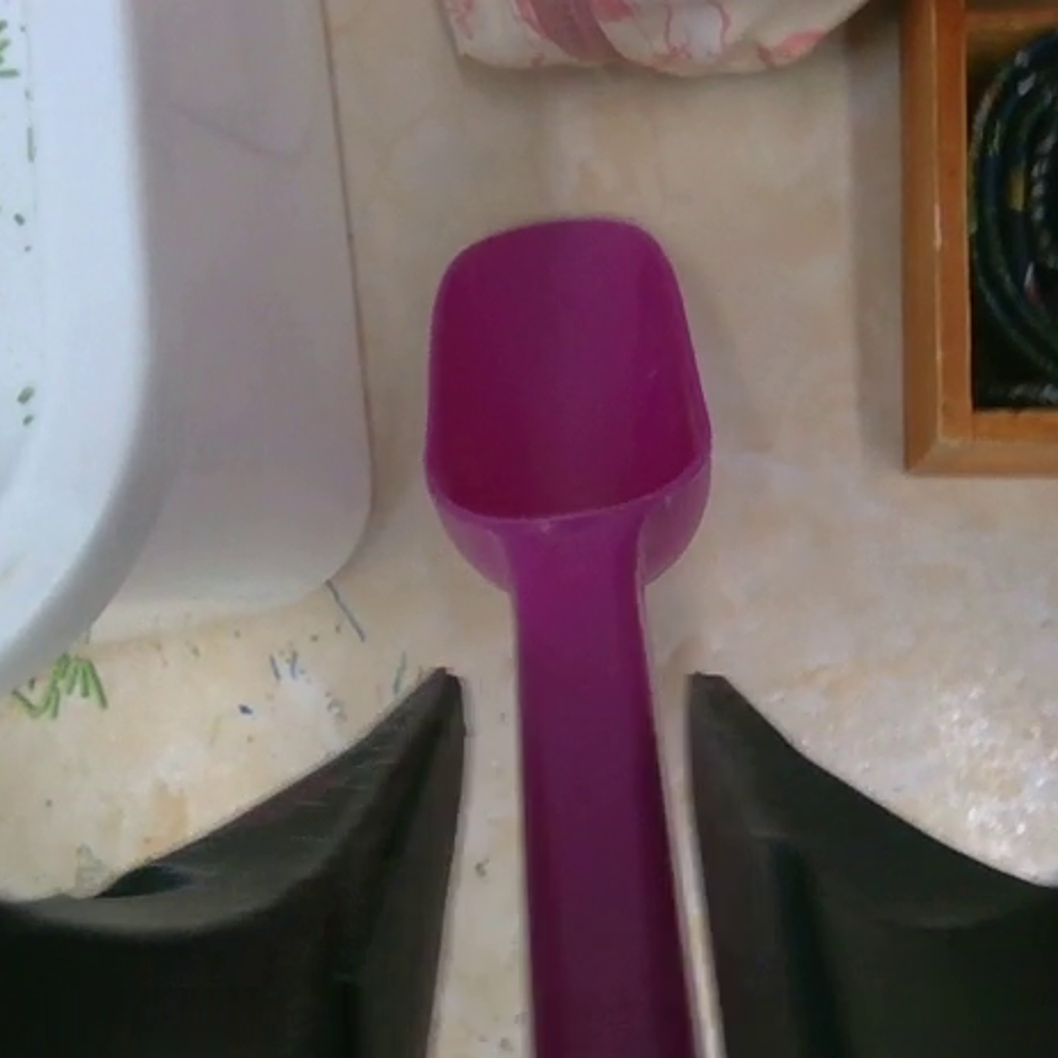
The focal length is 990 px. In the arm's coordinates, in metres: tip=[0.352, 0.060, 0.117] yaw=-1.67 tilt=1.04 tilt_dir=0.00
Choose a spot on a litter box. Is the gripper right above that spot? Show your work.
Litter box: at (74, 478)
Where the gripper would land: (584, 691)
Gap right in the picture ≈ -0.052 m
Gap up in the picture ≈ 0.023 m
Picture right, in the arm's axes = (cos(yaw), sin(yaw)) = (cos(-1.67), sin(-1.67)) = (-0.099, -0.995)
Picture up, in the arm's axes = (-sin(yaw), cos(yaw)) = (0.995, -0.099)
Move = gap right * picture right + gap up * picture up = -0.052 * (-0.099, -0.995) + 0.023 * (0.995, -0.099) = (0.028, 0.049) m
Target = tip + move = (0.352, 0.060) + (0.028, 0.049) = (0.380, 0.109) m
Length of the move = sqrt(0.028^2 + 0.049^2) = 0.056 m
Lined up (within 0.02 m)? 0.056 >= 0.02, so no
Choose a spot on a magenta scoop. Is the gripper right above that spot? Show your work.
Magenta scoop: at (565, 394)
Where the gripper would land: (584, 691)
Gap right in the picture ≈ -0.012 m
Gap up in the picture ≈ 0.061 m
Picture right, in the arm's axes = (cos(yaw), sin(yaw)) = (cos(-1.67), sin(-1.67)) = (-0.099, -0.995)
Picture up, in the arm's axes = (-sin(yaw), cos(yaw)) = (0.995, -0.099)
Move = gap right * picture right + gap up * picture up = -0.012 * (-0.099, -0.995) + 0.061 * (0.995, -0.099) = (0.062, 0.006) m
Target = tip + move = (0.352, 0.060) + (0.062, 0.006) = (0.414, 0.066) m
Length of the move = sqrt(0.062^2 + 0.006^2) = 0.062 m
Lined up (within 0.02 m)? 0.062 >= 0.02, so no
